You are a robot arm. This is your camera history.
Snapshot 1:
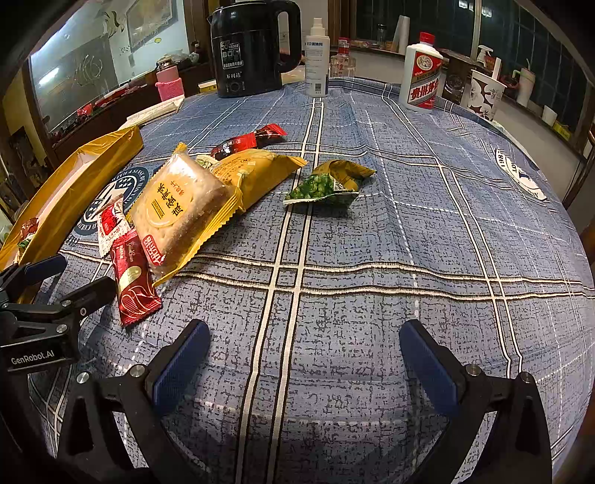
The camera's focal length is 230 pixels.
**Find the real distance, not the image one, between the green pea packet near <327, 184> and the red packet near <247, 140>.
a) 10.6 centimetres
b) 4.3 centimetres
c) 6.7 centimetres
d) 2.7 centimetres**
a

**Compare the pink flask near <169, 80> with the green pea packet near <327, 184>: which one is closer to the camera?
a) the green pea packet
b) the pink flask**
a

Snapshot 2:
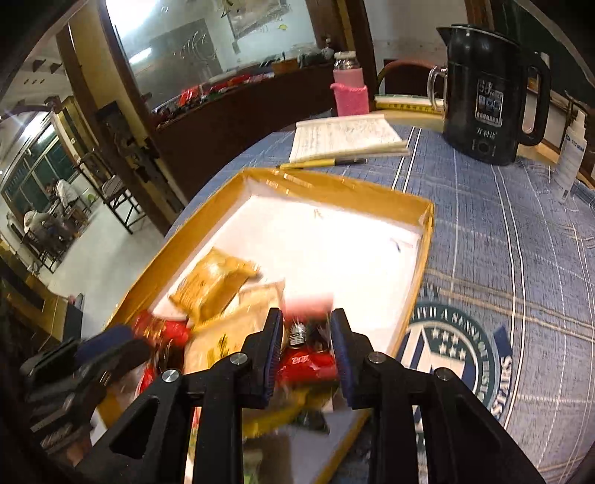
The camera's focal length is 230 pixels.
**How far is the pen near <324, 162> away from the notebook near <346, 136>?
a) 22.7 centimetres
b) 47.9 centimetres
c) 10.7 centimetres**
c

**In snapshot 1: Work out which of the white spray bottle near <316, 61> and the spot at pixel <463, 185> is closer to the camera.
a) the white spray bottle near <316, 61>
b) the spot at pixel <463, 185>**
b

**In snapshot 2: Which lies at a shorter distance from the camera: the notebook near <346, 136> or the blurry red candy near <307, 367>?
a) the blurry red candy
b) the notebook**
a

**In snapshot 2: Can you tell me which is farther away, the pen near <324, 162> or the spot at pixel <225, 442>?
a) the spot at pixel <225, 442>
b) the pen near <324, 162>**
b

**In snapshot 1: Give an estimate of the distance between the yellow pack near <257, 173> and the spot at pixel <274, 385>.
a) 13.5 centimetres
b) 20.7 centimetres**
a

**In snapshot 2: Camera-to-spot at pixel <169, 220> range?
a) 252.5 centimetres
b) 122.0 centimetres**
b

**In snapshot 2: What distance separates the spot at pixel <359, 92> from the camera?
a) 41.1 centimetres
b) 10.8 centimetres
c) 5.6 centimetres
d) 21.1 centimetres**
a

